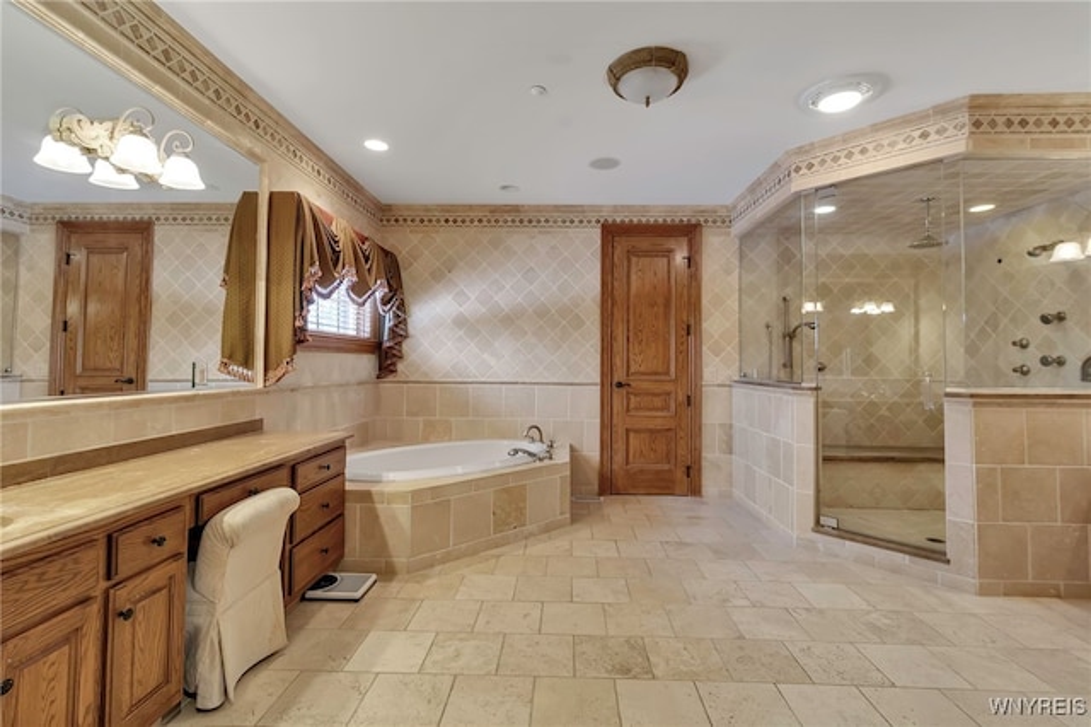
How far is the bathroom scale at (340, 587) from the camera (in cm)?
224.8
